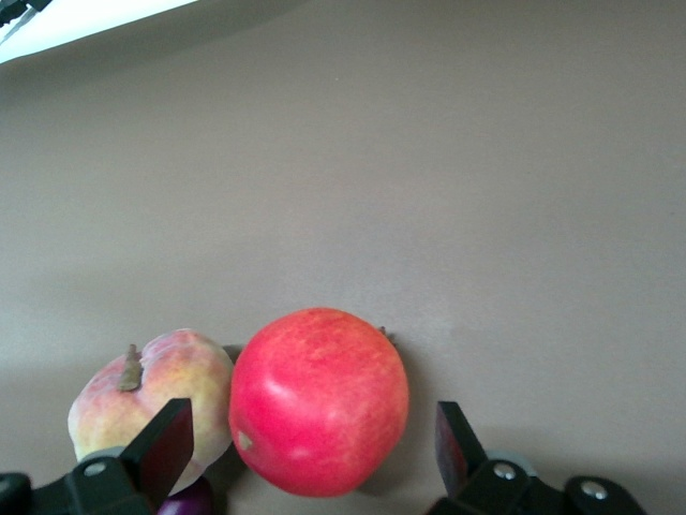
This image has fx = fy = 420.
Input: What is the distance that the fingertips are from the fruit @ [319, 392]?
Output: The straight-line distance between the gripper tips and the fruit @ [319, 392] is 1.7 cm.
